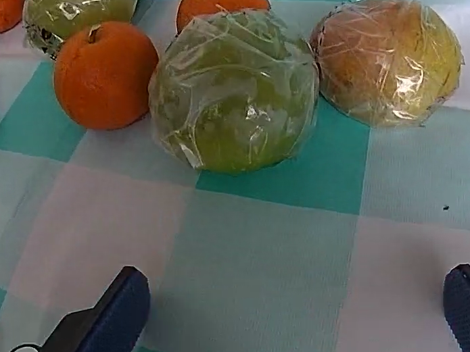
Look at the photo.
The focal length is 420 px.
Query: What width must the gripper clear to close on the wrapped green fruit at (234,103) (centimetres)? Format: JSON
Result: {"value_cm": 5.5}
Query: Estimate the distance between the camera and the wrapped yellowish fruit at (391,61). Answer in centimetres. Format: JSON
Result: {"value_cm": 14.2}
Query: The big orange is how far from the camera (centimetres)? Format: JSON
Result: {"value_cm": 13.8}
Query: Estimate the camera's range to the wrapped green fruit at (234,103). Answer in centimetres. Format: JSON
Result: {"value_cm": 12.0}
